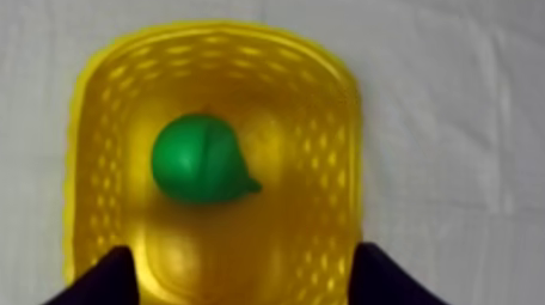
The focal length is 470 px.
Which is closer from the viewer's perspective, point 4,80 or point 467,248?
point 4,80

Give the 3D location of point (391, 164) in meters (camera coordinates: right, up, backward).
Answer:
(0.106, -0.011, -0.407)

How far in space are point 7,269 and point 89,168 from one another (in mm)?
149

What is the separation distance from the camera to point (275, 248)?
0.368m

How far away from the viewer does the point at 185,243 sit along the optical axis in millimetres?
360

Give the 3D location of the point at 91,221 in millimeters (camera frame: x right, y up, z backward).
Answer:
(-118, -45, -286)

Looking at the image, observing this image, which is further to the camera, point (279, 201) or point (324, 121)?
point (279, 201)

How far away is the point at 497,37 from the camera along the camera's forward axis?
0.449 metres

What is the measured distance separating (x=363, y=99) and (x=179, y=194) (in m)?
0.185

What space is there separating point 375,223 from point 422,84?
139 millimetres

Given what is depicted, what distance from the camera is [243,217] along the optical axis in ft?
1.217

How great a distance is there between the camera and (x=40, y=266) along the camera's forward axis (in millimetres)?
342

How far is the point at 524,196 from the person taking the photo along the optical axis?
43.3 cm

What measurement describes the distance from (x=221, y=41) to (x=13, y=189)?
21.6 centimetres

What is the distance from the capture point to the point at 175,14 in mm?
384

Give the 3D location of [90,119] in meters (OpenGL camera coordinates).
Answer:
(-0.112, 0.021, -0.270)

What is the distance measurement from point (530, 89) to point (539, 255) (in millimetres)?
180

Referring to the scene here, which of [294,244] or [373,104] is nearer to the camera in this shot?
[294,244]

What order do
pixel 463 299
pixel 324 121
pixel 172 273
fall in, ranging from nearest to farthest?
pixel 324 121 → pixel 172 273 → pixel 463 299

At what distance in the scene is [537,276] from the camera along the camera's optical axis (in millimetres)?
426

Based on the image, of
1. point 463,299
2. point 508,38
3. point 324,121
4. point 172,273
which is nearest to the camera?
point 324,121

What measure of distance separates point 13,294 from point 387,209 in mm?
334

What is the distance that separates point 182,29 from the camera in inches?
10.93
